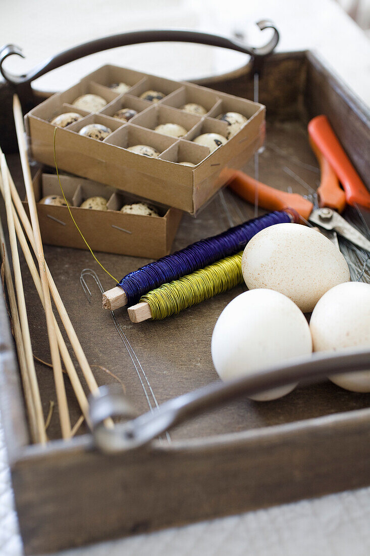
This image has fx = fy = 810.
- grip width for the coiled green wire at pixel (194, 287): 1.6 cm
- the large white egg at pixel (259, 337)_width: 4.9 cm
- longest extent of the cardboard egg box at pixel (144, 132): 14.3 cm
- the bamboo skewer at pixel (42, 270) observed depth: 43.2 cm
